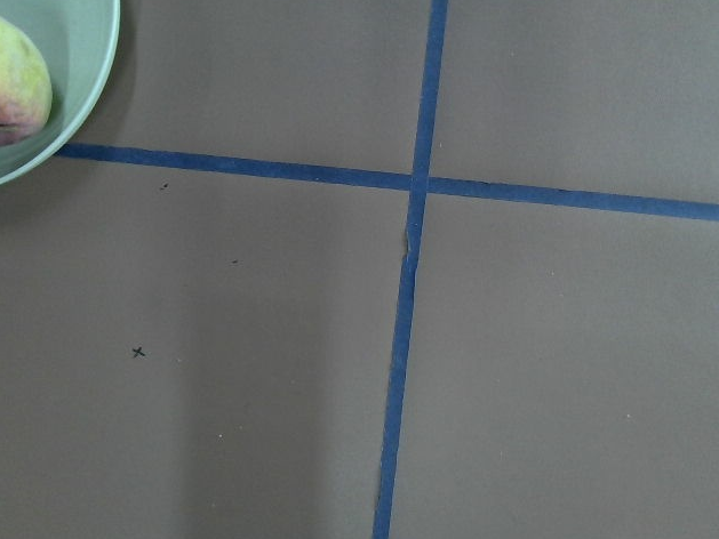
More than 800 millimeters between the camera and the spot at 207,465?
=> no
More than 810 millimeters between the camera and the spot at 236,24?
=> no
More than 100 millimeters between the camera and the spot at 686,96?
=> yes
